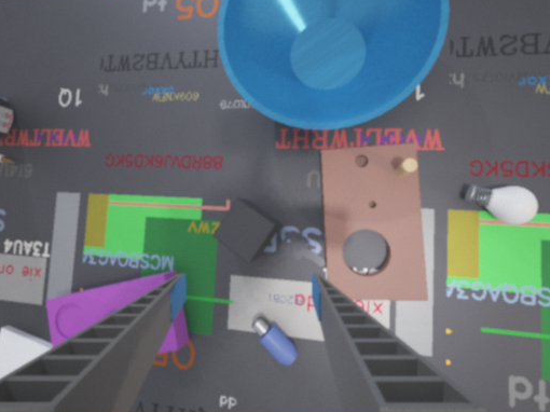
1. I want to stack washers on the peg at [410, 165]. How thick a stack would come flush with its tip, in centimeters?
3.2 cm
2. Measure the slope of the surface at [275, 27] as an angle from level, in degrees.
45 degrees
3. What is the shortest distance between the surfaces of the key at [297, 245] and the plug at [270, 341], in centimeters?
5.6 cm
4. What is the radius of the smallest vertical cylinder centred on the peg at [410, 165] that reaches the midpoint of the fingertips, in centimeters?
11.5 cm
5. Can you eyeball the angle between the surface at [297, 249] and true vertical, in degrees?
90 degrees
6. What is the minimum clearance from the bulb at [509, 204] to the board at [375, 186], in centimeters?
3.4 cm
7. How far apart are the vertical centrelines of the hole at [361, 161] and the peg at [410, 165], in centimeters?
3.3 cm
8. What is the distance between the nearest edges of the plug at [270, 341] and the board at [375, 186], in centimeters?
4.9 cm
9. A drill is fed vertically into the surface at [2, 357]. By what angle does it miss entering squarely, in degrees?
0 degrees
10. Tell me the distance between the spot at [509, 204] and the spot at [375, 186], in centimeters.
9.3 cm
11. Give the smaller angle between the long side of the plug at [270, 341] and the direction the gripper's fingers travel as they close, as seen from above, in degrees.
44 degrees
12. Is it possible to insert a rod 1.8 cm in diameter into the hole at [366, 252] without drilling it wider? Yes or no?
yes
